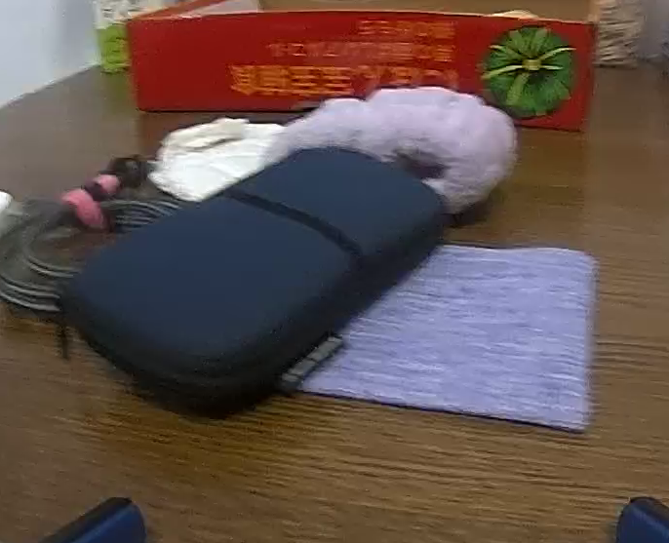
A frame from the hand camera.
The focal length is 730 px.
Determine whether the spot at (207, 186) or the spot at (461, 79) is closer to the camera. spot at (207, 186)
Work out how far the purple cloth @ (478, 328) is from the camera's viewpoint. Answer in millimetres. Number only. 218
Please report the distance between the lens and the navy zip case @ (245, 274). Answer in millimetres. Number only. 204
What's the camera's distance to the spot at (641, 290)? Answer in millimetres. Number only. 247
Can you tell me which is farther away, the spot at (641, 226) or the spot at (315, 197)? spot at (641, 226)
